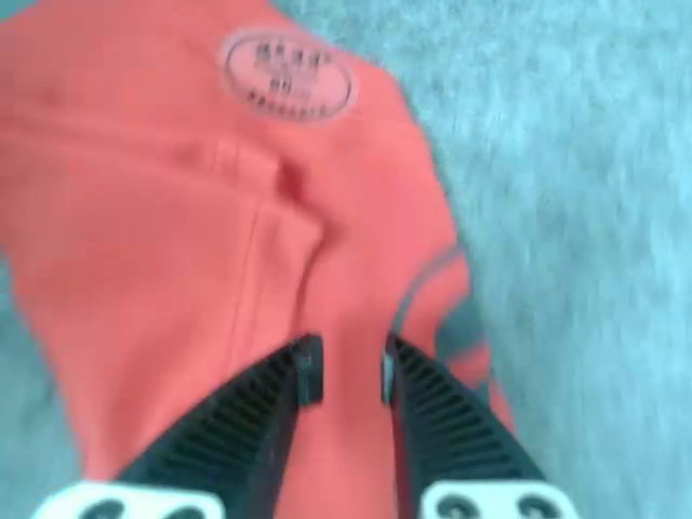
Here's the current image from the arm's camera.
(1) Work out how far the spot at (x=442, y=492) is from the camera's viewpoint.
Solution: Roughly 7.5 cm.
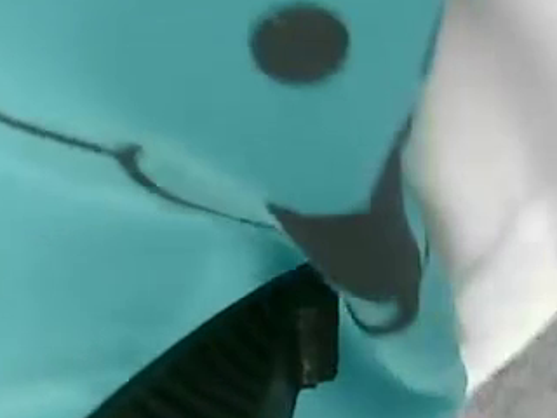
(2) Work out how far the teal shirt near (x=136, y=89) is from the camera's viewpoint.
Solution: Roughly 9.4 cm.
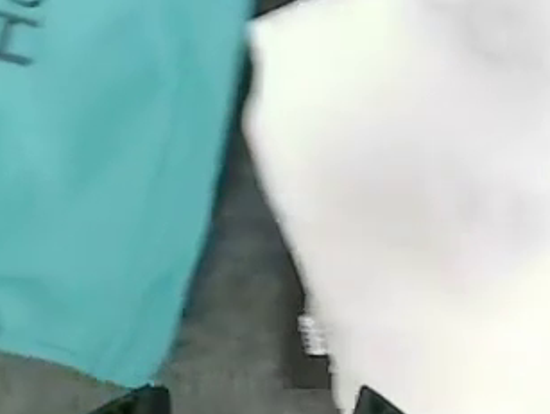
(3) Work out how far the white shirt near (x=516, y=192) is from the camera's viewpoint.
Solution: Roughly 26.1 cm.
